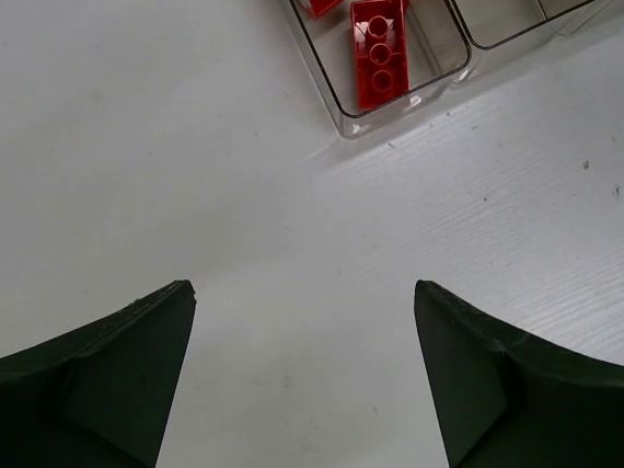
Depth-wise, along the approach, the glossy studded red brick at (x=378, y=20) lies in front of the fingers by 19.0 cm.
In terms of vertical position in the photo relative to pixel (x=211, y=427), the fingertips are further up.
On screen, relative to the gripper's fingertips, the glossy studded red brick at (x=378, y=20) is higher.
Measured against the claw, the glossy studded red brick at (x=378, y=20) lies right.
